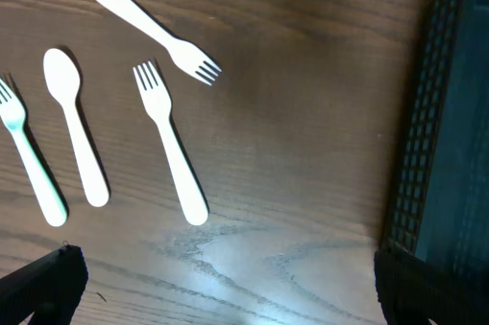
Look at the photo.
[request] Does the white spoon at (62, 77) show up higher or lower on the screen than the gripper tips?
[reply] higher
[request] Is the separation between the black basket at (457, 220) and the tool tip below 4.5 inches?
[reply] no
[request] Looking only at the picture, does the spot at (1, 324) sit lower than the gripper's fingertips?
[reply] yes
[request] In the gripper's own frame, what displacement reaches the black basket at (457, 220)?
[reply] right: 20.9 centimeters; down: 10.4 centimeters; forward: 15.2 centimeters
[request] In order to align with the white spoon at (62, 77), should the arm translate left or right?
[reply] left
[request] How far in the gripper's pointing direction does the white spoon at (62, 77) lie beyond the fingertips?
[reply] 24.1 centimeters
